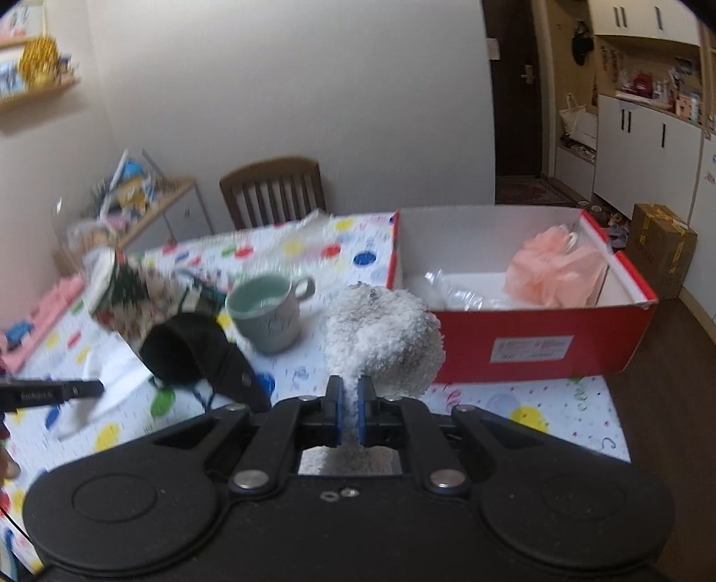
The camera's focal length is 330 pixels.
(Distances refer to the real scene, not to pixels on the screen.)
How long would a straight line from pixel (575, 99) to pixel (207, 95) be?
About 2.862 m, straight-line.
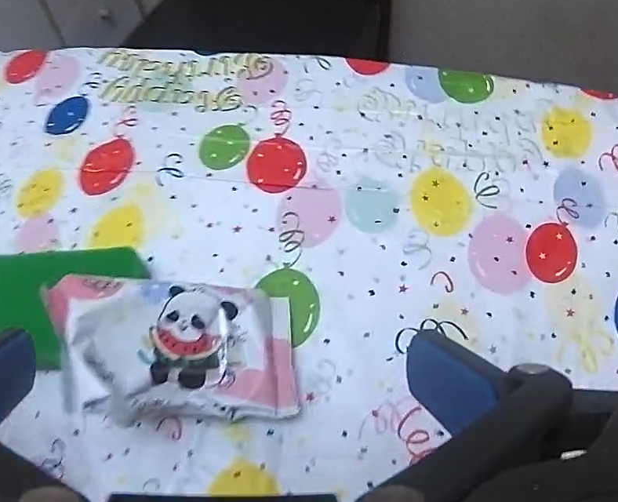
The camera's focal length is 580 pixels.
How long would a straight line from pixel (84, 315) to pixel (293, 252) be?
About 0.140 m, straight-line.
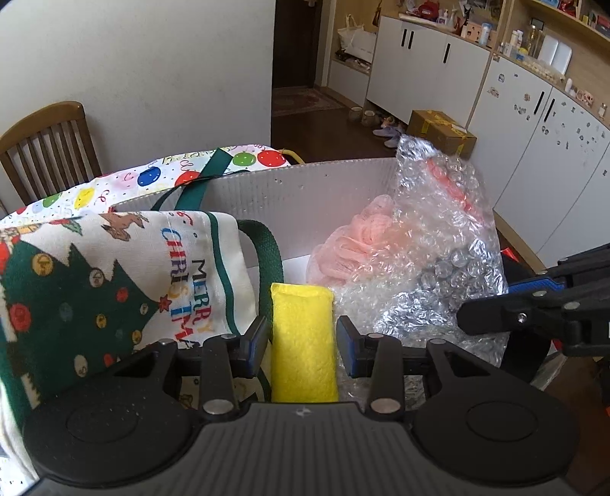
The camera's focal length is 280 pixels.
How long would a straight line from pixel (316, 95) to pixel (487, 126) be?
About 1.770 m, straight-line.
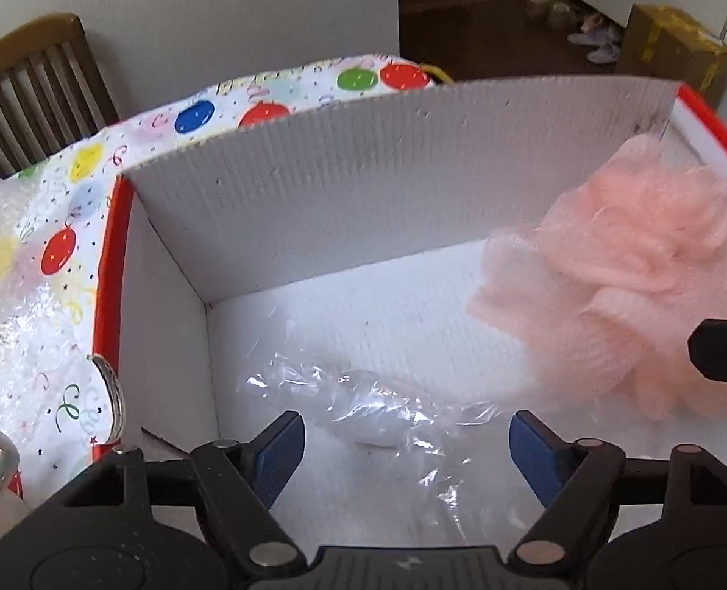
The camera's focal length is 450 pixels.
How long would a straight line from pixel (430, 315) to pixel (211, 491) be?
About 0.177 m, straight-line.
